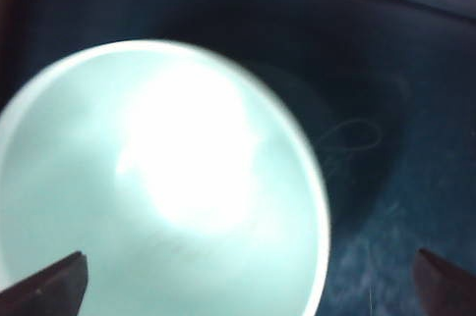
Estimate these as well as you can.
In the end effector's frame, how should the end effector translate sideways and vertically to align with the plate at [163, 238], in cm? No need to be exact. Shift 4 centimeters left and 4 centimeters down.
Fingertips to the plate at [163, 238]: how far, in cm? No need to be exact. 9 centimeters away.
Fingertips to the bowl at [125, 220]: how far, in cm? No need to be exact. 10 centimeters away.
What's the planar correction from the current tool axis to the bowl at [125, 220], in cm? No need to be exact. Move 6 centimeters left and 3 centimeters down.
